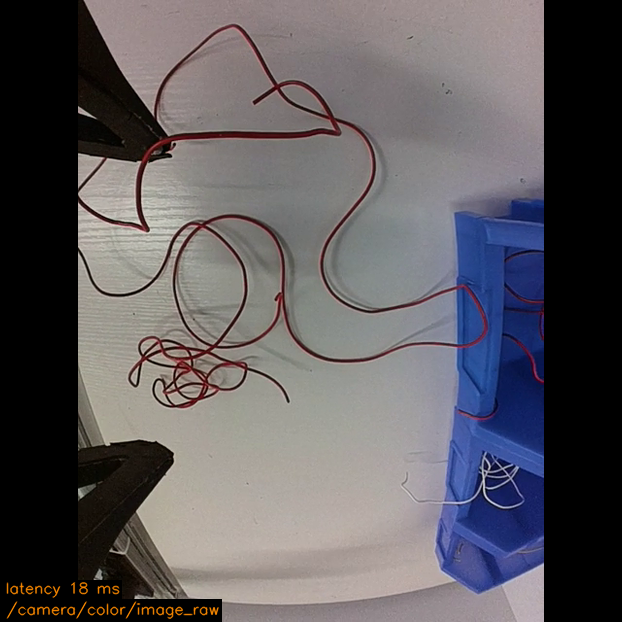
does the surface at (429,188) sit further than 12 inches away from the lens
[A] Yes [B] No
[B]
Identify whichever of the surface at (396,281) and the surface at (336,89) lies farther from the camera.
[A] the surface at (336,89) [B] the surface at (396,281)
[B]
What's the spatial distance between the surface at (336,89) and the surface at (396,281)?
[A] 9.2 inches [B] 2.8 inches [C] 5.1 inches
[C]
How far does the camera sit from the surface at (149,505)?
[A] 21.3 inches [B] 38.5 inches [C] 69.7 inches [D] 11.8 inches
[D]
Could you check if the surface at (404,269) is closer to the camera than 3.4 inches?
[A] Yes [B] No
[B]
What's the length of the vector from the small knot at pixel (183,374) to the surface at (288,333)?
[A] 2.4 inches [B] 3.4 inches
[B]
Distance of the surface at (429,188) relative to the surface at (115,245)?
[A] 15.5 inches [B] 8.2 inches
[B]
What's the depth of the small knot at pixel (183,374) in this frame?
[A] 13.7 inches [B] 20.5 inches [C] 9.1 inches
[C]
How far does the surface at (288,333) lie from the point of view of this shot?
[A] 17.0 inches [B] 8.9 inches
[B]
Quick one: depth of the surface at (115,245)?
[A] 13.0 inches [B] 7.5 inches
[B]
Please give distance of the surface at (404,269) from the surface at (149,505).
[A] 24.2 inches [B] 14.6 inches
[B]
